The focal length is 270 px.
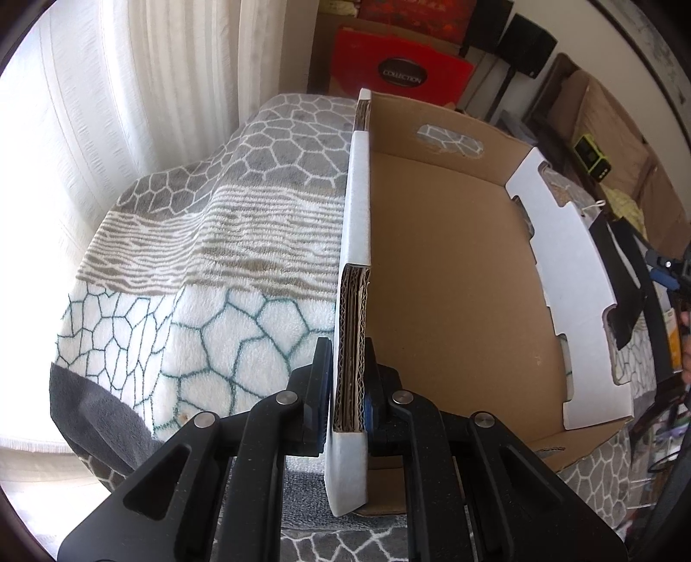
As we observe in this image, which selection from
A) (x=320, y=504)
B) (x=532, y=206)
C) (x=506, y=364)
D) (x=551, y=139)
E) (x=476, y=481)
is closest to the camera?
(x=476, y=481)

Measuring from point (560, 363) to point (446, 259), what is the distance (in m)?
0.13

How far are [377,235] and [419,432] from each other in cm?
13.4

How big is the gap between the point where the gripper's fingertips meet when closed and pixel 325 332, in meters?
0.02

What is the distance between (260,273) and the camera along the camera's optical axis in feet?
0.51

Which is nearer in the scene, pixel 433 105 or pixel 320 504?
pixel 320 504

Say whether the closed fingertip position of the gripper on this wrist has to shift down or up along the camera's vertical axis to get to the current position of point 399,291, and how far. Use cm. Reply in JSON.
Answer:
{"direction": "up", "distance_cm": 2.8}

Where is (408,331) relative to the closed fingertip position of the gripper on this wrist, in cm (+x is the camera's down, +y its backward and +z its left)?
(-0.5, -1.6, -3.7)

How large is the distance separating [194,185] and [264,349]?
222 mm

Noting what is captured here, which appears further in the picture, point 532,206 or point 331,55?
point 331,55

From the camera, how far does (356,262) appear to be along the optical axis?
89 mm

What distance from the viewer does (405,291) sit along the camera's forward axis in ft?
0.52

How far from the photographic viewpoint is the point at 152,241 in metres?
0.21

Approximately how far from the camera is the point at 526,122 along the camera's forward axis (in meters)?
0.80

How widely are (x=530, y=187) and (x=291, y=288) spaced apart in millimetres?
236

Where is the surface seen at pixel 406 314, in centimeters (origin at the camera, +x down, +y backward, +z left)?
(2.0, -15.2, -3.6)

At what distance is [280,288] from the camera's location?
153mm

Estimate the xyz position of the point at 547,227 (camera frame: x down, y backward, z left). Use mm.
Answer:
(-47, -182, -179)

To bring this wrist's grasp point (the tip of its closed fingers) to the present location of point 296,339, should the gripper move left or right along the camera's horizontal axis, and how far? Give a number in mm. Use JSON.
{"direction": "left", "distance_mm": 26}

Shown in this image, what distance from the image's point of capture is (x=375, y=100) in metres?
0.18

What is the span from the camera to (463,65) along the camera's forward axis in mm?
426

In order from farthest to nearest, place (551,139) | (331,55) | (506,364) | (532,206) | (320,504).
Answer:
(551,139)
(331,55)
(532,206)
(506,364)
(320,504)

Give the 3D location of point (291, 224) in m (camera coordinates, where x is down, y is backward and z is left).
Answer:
(-0.038, -0.176, 0.036)

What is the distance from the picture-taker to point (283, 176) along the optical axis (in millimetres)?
197

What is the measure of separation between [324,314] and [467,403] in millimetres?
100

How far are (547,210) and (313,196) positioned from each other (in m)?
0.20

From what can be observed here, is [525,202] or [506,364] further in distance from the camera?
[525,202]
